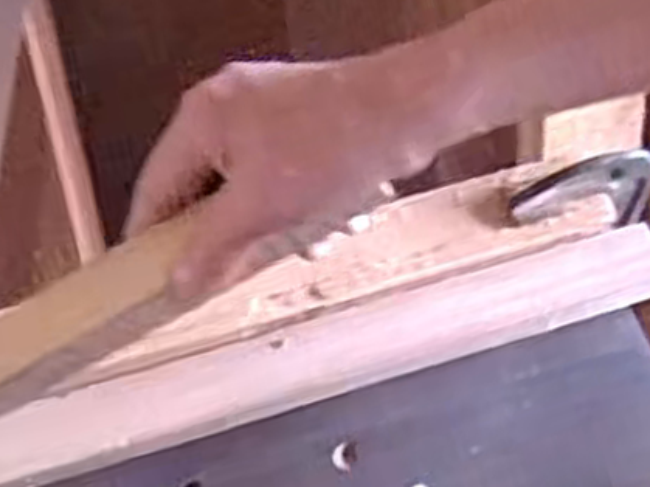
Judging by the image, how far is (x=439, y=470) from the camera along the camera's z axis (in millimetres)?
650

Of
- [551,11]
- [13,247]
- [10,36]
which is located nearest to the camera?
[551,11]

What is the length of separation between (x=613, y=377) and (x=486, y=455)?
87mm

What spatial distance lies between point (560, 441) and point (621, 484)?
0.040 meters

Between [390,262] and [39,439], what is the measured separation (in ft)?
0.698

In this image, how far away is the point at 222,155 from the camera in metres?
0.469

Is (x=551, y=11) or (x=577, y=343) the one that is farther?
(x=577, y=343)

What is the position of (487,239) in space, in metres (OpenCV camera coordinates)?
(0.095, -0.002, 0.675)

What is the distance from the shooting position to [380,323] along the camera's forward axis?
0.667 m

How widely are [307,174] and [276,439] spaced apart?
24.7cm

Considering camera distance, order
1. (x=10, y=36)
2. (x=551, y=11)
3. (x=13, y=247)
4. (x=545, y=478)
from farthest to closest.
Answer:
(x=13, y=247) > (x=10, y=36) > (x=545, y=478) > (x=551, y=11)

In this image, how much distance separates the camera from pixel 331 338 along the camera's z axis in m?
0.664

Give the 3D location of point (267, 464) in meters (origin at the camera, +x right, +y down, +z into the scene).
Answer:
(-0.031, 0.122, 0.653)

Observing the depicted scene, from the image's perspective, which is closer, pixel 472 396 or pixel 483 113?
pixel 483 113

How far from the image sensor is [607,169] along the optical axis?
676mm

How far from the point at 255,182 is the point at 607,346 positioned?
30.4 centimetres

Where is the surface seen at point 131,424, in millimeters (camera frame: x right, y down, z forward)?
(-105, 98, 648)

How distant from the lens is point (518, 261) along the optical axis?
680 mm

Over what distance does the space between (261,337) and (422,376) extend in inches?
3.79

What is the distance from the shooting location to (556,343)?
0.682m

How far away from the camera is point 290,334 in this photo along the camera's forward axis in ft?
2.174

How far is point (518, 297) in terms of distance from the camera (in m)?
0.673

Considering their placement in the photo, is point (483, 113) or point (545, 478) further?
point (545, 478)
